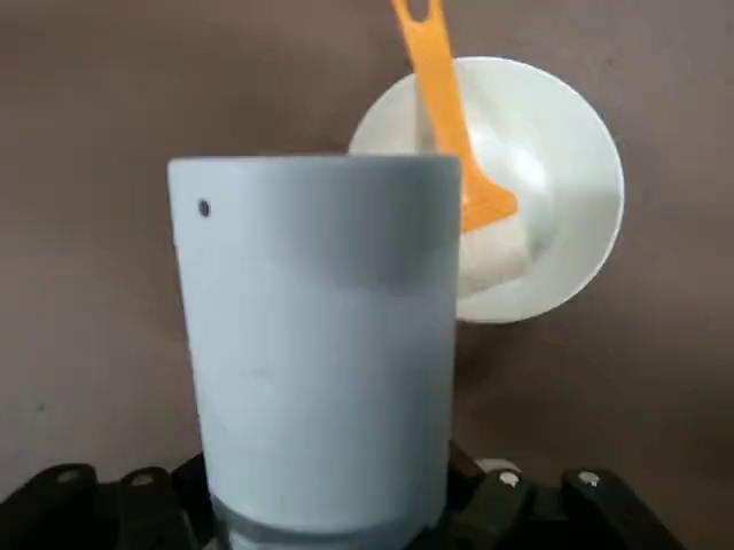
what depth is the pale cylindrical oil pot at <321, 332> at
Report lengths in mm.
72 millimeters
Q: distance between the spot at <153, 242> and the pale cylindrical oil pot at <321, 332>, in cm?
19.7 centimeters
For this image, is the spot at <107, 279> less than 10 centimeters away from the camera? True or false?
False
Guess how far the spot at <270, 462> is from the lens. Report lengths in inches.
3.2 inches
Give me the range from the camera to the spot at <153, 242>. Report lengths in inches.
9.3 inches
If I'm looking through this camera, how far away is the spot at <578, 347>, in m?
0.224 meters
